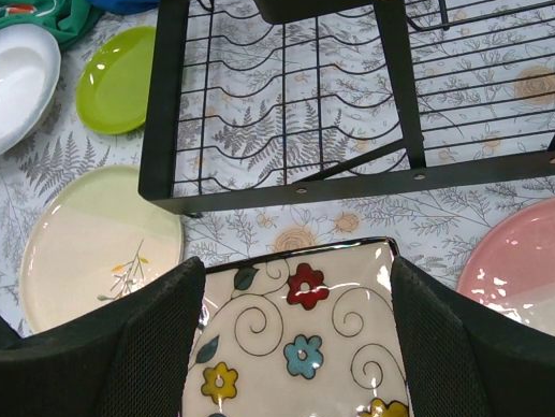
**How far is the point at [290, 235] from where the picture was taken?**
I'd estimate 0.40 m.

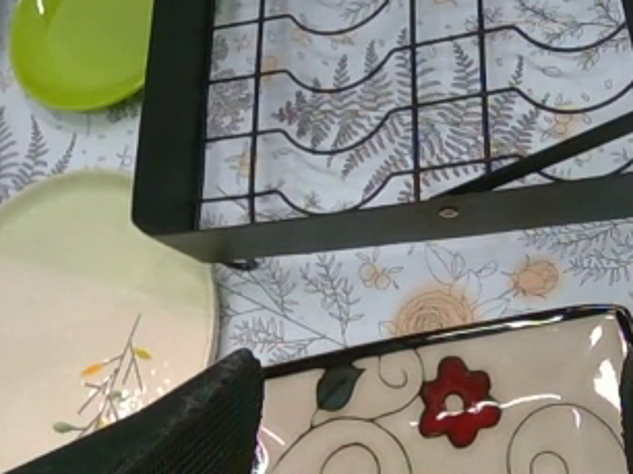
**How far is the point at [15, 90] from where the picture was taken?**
I'd estimate 0.58 m.

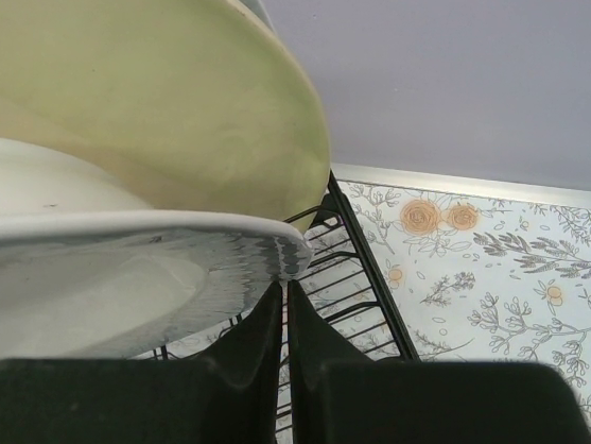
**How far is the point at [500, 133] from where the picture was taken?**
I'd estimate 0.38 m.

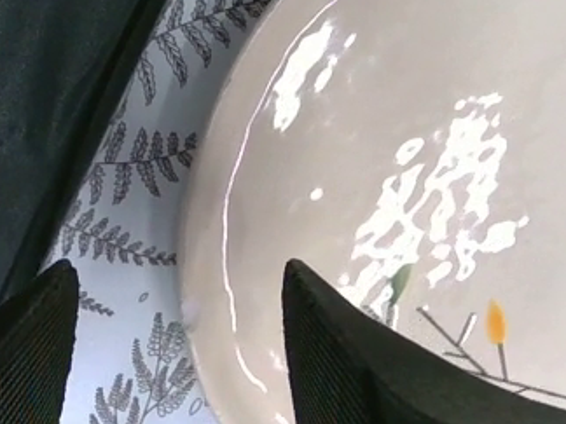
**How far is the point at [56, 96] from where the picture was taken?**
I'd estimate 0.17 m.

